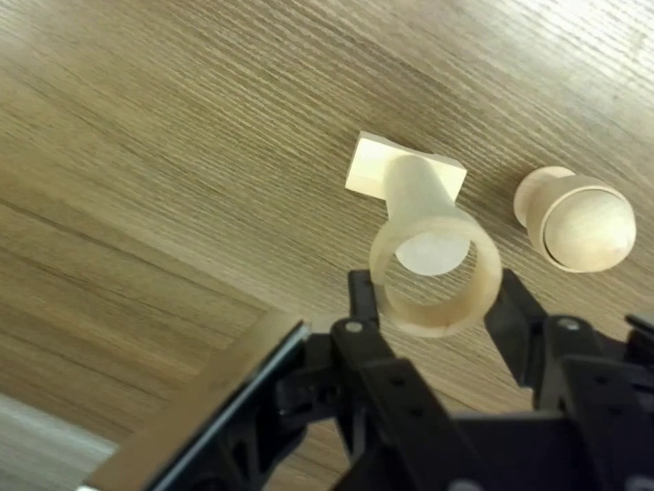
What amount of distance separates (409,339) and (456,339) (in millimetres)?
32

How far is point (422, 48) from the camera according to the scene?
0.276 meters

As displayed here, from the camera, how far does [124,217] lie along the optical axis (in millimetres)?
331

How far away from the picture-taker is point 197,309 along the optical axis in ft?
1.150

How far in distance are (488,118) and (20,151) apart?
0.286 m

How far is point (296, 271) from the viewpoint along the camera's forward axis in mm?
334

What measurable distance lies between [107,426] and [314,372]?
33.7 centimetres

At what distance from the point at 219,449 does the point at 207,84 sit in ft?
0.812

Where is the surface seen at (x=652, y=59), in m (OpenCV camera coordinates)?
(0.179, -0.102, 0.266)

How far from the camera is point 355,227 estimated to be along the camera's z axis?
1.045 feet

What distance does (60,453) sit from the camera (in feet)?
1.283

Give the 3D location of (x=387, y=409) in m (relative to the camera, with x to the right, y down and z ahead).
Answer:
(0.011, 0.029, 0.087)

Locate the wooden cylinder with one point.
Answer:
(417, 190)

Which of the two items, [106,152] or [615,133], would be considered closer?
[615,133]

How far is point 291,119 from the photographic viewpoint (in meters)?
0.298

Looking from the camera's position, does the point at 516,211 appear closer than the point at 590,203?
No

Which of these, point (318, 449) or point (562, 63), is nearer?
point (562, 63)

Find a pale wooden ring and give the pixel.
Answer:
(435, 319)

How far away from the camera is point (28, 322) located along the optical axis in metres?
0.367
